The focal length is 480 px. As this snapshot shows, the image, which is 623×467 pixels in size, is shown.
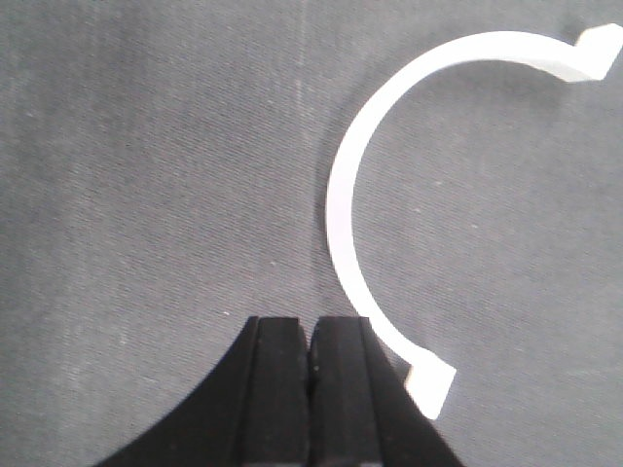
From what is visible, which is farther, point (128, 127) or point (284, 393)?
point (128, 127)

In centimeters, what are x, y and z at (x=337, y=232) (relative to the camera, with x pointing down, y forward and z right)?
(0.9, 21.9, 1.8)

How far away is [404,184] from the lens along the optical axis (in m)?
0.230

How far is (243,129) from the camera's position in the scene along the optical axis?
22.5 cm

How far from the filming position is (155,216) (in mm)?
225

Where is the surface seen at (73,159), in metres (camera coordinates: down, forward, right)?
(-0.024, 0.220, -0.103)

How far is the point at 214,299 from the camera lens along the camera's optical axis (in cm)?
23.1

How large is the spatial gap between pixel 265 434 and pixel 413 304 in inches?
6.89

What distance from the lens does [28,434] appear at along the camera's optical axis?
22.8 cm

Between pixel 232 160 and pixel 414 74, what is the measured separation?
91 millimetres

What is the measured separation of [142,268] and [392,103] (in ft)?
0.455

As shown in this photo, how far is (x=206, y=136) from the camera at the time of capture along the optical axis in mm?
224

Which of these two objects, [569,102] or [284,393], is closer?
[284,393]

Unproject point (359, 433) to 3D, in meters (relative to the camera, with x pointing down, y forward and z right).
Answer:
(0.033, 0.071, 0.009)

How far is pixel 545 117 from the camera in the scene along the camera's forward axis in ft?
0.761

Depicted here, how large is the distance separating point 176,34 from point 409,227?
0.140 meters

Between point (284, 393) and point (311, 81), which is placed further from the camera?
point (311, 81)

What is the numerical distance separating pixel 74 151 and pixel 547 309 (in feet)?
0.782

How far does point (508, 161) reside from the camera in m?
0.233

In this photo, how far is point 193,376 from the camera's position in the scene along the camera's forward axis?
0.230 meters
